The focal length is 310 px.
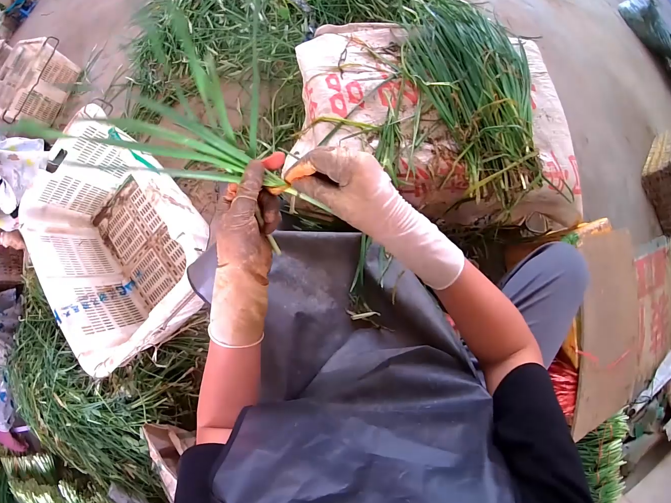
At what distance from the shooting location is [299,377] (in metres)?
0.43

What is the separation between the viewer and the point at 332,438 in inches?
9.68

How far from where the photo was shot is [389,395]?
332mm

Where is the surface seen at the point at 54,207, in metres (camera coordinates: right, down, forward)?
(-0.994, -0.183, 0.761)

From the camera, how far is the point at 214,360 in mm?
330

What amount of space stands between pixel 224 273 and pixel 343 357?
9.65 inches

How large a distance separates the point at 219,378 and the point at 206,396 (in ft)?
0.13

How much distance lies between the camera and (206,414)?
0.32 metres

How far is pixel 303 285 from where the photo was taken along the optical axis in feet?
1.58

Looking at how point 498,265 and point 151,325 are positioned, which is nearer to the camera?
point 151,325

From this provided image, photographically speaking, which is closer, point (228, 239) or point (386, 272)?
point (228, 239)

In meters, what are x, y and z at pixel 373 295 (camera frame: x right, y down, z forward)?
(0.066, 0.074, 0.522)

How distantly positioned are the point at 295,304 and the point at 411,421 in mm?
248

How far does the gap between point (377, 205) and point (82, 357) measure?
771mm

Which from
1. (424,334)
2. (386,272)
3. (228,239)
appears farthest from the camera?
(386,272)

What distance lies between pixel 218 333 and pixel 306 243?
215 millimetres

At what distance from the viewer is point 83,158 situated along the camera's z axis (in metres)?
0.73

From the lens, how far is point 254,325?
330 mm

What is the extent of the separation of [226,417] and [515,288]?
511mm

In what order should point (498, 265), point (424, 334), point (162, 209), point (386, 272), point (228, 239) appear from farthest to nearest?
point (498, 265) → point (162, 209) → point (386, 272) → point (424, 334) → point (228, 239)

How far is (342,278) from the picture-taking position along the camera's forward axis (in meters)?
0.52

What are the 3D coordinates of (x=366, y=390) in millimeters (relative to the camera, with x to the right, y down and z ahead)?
(41, 163, 341)

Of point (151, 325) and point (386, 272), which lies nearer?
point (386, 272)
